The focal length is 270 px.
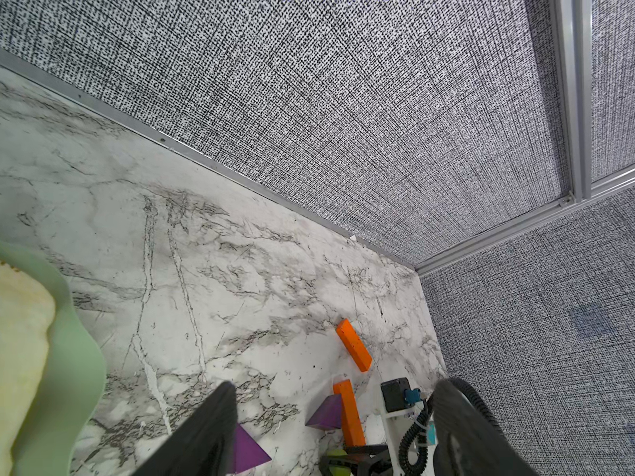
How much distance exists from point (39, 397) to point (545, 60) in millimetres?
653

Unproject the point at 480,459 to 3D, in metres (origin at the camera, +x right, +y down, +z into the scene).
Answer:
(0.039, 0.050, 0.061)

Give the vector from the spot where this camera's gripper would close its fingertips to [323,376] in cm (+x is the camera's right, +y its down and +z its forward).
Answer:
(0.5, 14.5, 30.7)

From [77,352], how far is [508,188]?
2.540 ft

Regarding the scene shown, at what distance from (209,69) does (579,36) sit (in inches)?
18.49

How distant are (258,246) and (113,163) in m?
0.196

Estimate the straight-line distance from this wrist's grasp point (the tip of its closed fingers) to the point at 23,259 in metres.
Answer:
0.216

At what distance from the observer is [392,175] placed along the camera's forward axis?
1.781ft

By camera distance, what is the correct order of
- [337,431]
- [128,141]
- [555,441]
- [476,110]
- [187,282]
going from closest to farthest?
[187,282], [128,141], [337,431], [476,110], [555,441]

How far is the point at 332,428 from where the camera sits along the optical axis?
36.4 centimetres

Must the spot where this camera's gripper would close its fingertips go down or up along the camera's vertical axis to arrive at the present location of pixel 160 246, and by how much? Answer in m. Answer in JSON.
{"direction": "up", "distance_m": 0.043}

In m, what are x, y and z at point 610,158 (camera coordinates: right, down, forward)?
(0.650, -0.166, 0.565)

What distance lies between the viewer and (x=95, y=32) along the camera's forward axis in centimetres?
29.9

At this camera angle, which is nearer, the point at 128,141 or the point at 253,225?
the point at 128,141

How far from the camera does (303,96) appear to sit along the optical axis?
390mm

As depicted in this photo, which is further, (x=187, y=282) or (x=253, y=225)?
(x=253, y=225)

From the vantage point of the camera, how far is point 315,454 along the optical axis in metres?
0.340

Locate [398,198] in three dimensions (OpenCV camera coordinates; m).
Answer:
(0.186, -0.083, 0.602)

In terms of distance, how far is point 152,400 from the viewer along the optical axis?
24.8cm

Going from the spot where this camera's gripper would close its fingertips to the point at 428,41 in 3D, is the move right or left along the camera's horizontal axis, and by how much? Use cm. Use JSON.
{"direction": "right", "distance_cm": 14.4}

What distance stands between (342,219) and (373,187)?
106 mm

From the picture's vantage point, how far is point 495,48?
1.211ft

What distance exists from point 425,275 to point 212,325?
0.722m

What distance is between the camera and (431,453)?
221 millimetres

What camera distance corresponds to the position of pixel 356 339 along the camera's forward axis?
0.468 meters

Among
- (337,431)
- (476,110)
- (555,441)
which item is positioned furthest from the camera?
(555,441)

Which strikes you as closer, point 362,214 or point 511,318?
point 362,214
